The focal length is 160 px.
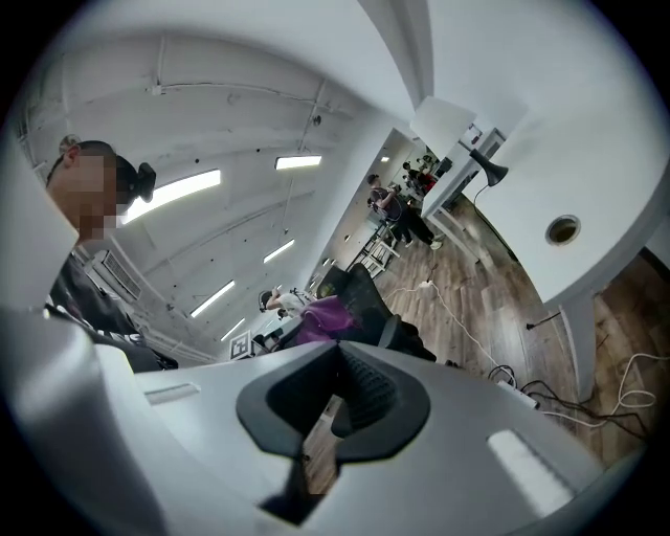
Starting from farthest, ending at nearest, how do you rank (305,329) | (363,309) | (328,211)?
(328,211)
(363,309)
(305,329)

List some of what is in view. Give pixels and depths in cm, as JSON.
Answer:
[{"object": "cloth", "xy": [327, 311], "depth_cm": 34.8}]

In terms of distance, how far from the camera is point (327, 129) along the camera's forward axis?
9.323ft

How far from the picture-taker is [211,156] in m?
1.598

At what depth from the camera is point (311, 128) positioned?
8.294 ft

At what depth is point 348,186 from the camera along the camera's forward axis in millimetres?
3965

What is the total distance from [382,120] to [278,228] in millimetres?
3971

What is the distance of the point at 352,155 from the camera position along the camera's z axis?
3.514 meters

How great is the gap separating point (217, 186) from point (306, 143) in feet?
6.336

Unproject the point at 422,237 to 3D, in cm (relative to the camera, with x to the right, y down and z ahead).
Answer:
(144.2, -46.7, 253.4)

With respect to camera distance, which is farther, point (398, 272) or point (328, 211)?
point (328, 211)

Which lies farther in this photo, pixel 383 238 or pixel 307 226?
pixel 307 226

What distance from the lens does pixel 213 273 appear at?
332.5 centimetres

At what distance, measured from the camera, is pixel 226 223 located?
272.1 centimetres

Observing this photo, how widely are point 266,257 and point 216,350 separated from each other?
4.281 metres

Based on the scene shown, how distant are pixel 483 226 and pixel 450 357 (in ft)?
5.157

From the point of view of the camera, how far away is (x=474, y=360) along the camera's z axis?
0.697 m

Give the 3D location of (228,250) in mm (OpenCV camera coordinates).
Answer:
(-2658, -323, 3358)
